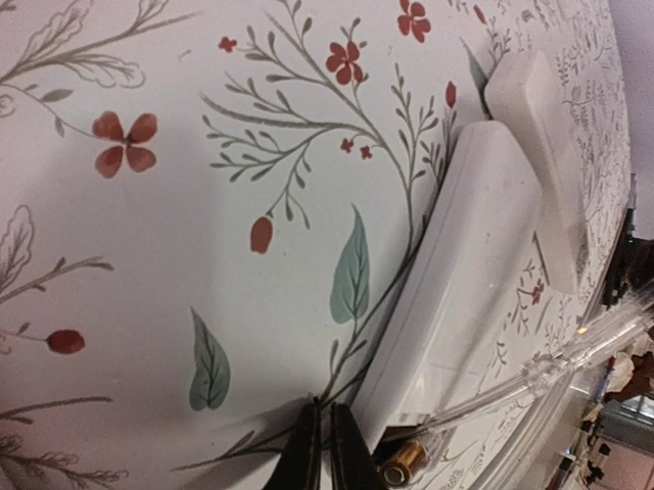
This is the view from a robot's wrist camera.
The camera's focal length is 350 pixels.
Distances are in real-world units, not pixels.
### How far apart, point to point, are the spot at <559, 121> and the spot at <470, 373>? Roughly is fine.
The direct distance between the spot at <559, 121> and the spot at <470, 373> works out to 4in.

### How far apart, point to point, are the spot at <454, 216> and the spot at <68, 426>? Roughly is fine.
The direct distance between the spot at <454, 216> and the spot at <68, 426> works out to 5in.

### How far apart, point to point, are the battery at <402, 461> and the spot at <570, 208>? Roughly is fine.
The direct distance between the battery at <402, 461> and the spot at <570, 208> works out to 5in.

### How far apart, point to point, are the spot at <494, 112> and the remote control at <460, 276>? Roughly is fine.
The direct distance between the spot at <494, 112> and the remote control at <460, 276> works out to 3in.

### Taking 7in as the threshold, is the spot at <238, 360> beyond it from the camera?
no

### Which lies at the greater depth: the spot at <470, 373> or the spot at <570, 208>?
Of the spot at <470, 373> and the spot at <570, 208>, the camera is farther from the spot at <570, 208>.

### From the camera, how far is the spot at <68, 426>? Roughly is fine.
The range from the camera to the spot at <68, 426> is 2in.

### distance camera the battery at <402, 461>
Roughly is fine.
The z-distance from the camera to the battery at <402, 461> is 4in.

